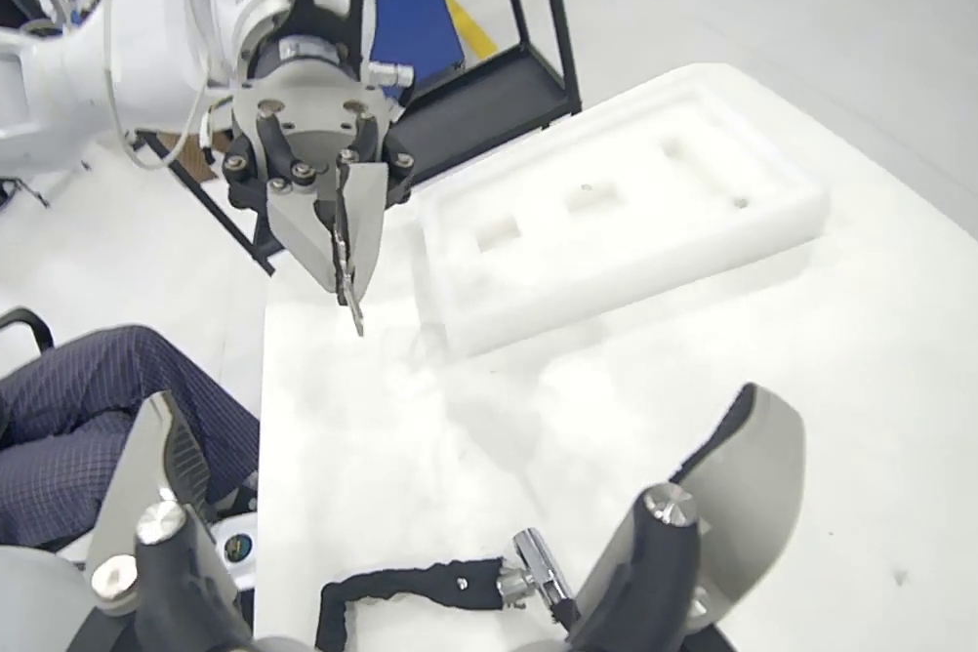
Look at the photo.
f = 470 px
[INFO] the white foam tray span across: 30 cm.
